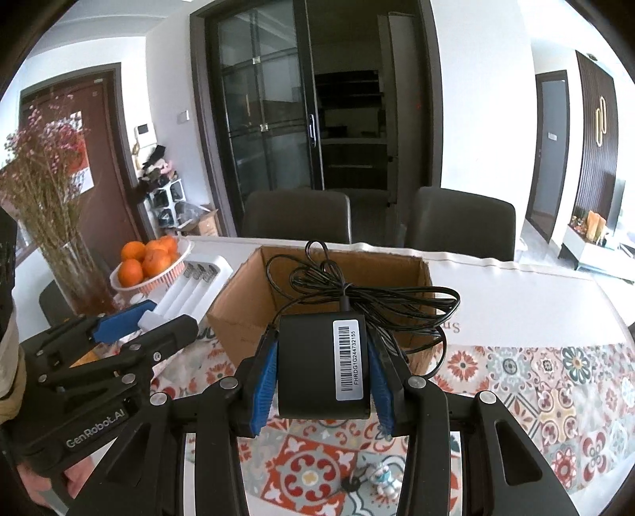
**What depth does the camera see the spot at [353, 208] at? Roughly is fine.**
2.76 metres

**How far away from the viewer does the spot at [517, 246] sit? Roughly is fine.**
1.38 metres

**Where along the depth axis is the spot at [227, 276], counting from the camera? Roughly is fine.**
0.17 metres

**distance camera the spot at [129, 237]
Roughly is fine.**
1.64 metres

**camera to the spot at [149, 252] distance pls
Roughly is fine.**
0.48 metres

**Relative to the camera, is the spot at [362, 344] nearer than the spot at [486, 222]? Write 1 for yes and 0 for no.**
1

